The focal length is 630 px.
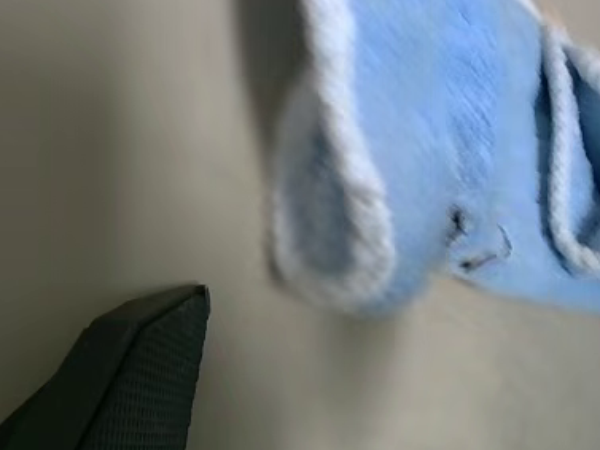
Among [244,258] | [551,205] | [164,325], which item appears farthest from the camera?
[551,205]

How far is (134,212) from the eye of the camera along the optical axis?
10.0 cm

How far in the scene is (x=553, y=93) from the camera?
0.200m

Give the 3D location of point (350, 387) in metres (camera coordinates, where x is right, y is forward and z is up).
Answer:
(0.011, 0.131, -0.034)

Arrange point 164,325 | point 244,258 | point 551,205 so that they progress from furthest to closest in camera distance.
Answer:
point 551,205 > point 244,258 > point 164,325

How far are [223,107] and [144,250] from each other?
1.25 inches

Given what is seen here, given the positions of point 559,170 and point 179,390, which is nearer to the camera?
point 179,390

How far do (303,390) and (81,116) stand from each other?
0.062 m

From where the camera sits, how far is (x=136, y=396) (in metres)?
0.072

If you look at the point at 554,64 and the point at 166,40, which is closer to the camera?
the point at 166,40

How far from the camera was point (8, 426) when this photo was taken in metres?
0.065

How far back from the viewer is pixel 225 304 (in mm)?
107

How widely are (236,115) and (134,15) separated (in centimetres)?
2.4

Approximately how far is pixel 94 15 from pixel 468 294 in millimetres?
120

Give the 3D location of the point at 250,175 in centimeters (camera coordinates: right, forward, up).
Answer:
(-0.9, 11.7, 0.9)

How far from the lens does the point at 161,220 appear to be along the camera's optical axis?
103 mm

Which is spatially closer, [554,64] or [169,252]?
[169,252]

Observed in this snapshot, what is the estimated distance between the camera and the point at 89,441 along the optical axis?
0.061 meters

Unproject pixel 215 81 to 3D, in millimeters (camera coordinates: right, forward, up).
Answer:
(-15, 116, 26)

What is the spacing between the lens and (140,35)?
0.352ft

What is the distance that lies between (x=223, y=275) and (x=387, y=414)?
0.183 feet

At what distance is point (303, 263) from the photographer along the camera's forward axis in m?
0.114

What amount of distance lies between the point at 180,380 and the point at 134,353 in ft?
0.055
